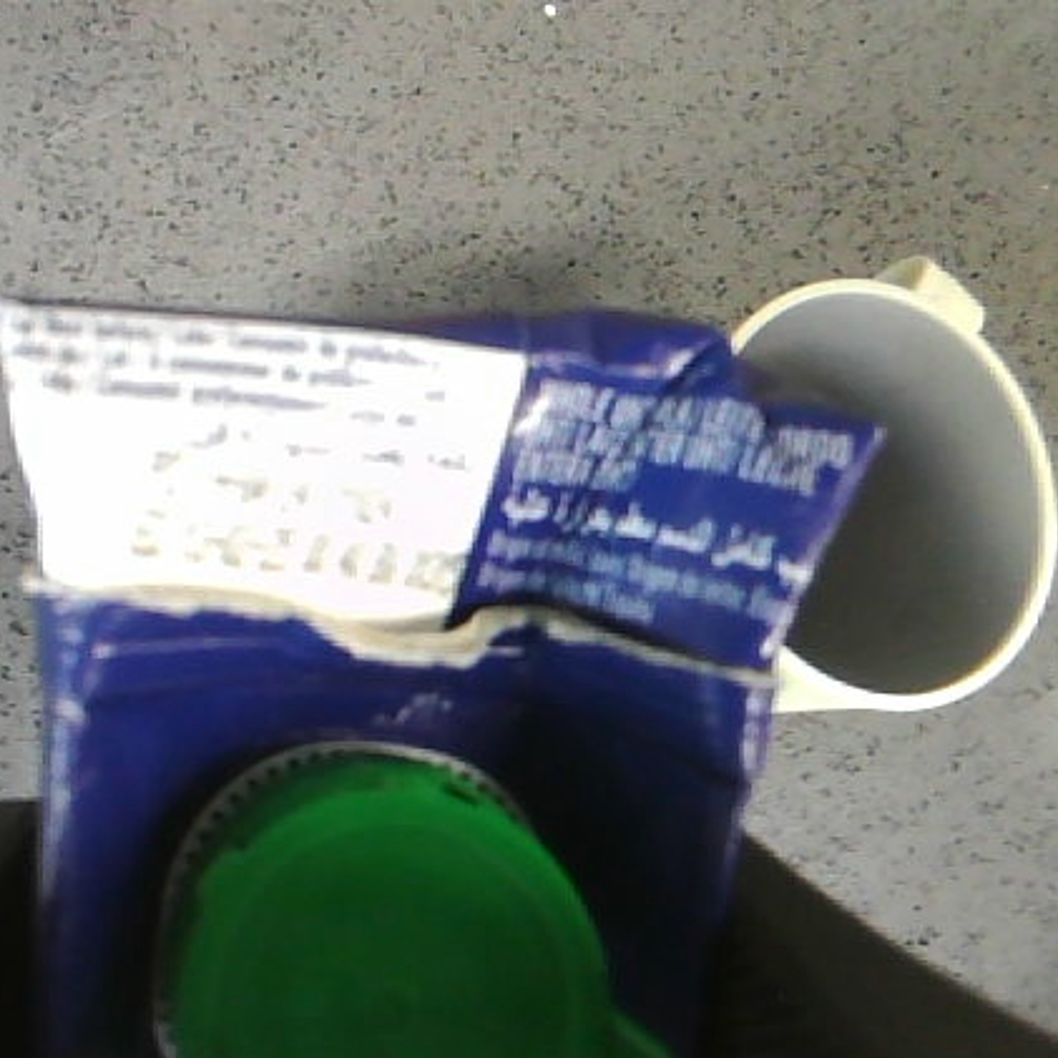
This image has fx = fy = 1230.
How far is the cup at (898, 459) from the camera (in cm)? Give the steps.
Real span: about 8.5 cm
Opposite edges: (877, 279), (929, 706)
Span in the image = sqrt((929 - 877)^2 + (706 - 279)^2) = 430 px
Distance from the camera = focal length * real span / span in the image = 1230 * 8.5 / 430 = 24.3 cm
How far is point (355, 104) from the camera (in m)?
0.332
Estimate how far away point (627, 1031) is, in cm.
8.9
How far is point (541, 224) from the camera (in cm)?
33.9
